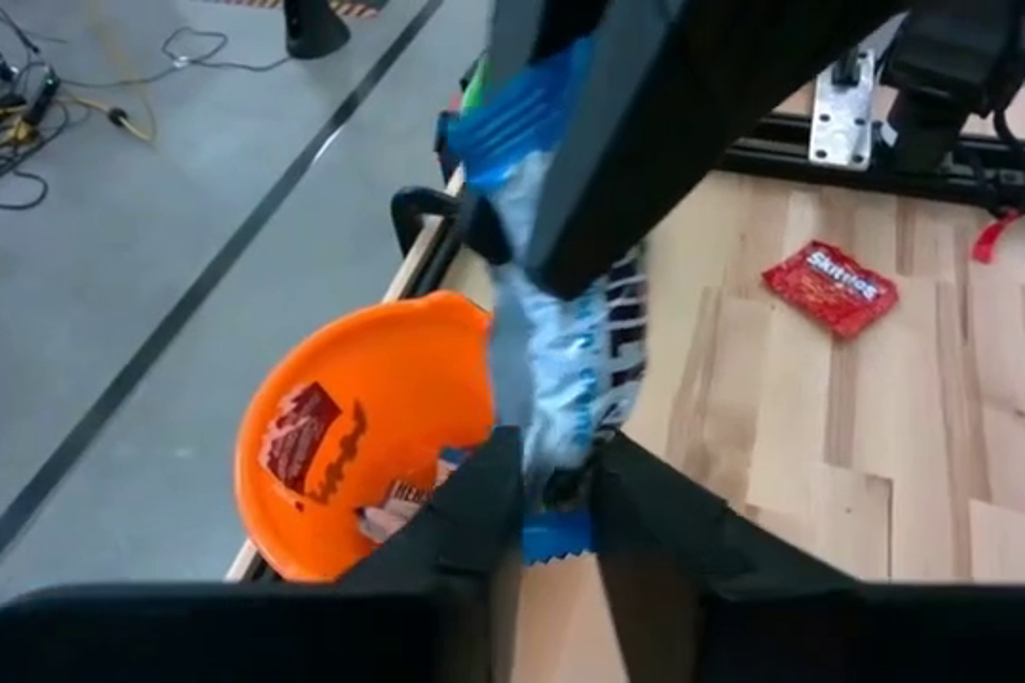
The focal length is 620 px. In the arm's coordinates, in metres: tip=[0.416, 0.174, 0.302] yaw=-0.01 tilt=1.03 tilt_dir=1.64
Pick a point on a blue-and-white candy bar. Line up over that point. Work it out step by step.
Blue-and-white candy bar: pixel (574, 361)
Spot straight below the gripper: (555, 454)
Gap right in the image: about 0.004 m
Gap up in the image: about 0.004 m
Image right, in the arm's axes = (cos(yaw), sin(yaw)) = (cos(-0.01), sin(-0.01)) = (1.000, -0.010)
Image up, in the arm's axes = (-sin(yaw), cos(yaw)) = (0.010, 1.000)
Move = gap right * image right + gap up * image up = 0.004 * (1.000, -0.010) + 0.004 * (0.010, 1.000) = (0.004, 0.004) m
New position = tip + move = (0.416, 0.174) + (0.004, 0.004) = (0.420, 0.178) m
Distance to move = sqrt(0.004^2 + 0.004^2) = 0.006 m
Lined up already (within 0.02 m)? 0.006 < 0.02, so yes
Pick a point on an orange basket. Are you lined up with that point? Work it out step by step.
Orange basket: pixel (361, 437)
Spot straight below the gripper: (555, 454)
Gap right in the image: about -0.133 m
Gap up in the image: about 0.152 m
Image right, in the arm's axes = (cos(yaw), sin(yaw)) = (cos(-0.01), sin(-0.01)) = (1.000, -0.010)
Image up, in the arm's axes = (-sin(yaw), cos(yaw)) = (0.010, 1.000)
Move = gap right * image right + gap up * image up = -0.133 * (1.000, -0.010) + 0.152 * (0.010, 1.000) = (-0.131, 0.153) m
New position = tip + move = (0.416, 0.174) + (-0.131, 0.153) = (0.285, 0.327) m
Distance to move = sqrt((-0.131)^2 + 0.153^2) = 0.201 m
Lined up (within 0.02 m)? 0.201 >= 0.02, so no
